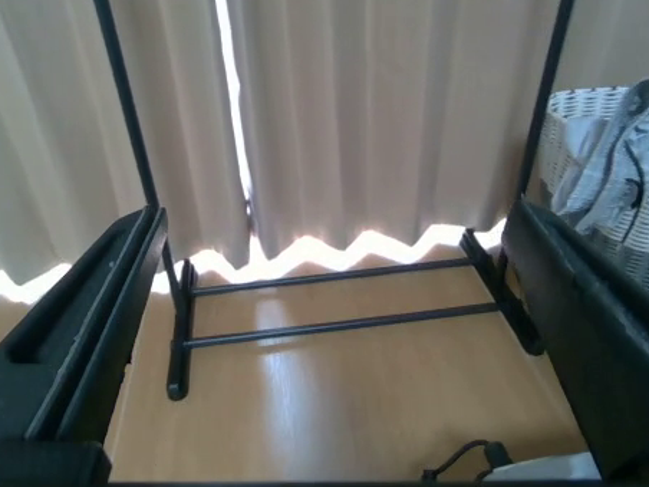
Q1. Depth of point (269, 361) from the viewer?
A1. 100.4 centimeters

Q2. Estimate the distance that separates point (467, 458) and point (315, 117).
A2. 72.4 centimeters

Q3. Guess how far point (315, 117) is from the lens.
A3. 101.5 centimeters

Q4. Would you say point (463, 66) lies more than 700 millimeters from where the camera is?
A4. yes

